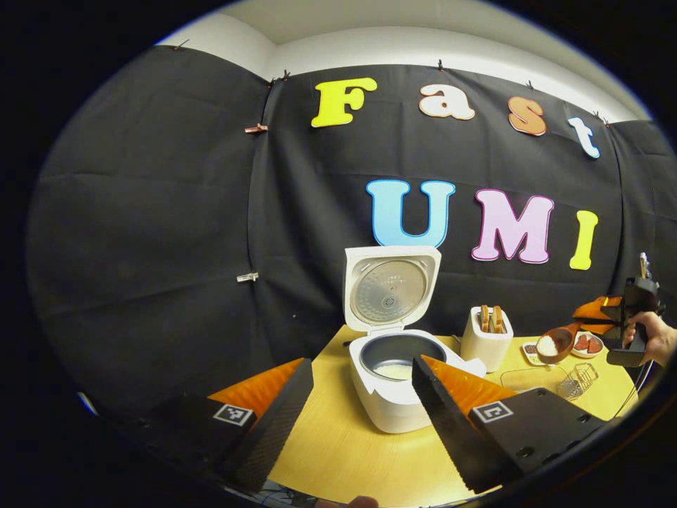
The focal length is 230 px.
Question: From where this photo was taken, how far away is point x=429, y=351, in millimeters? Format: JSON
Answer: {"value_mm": 481}

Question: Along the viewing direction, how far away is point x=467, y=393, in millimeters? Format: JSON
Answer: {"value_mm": 77}

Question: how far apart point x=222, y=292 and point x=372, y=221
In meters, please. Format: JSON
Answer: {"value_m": 0.648}

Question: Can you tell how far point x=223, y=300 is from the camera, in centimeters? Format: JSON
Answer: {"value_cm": 77.4}

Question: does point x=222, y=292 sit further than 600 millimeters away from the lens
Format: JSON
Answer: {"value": true}

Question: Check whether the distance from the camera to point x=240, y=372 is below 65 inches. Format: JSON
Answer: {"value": true}

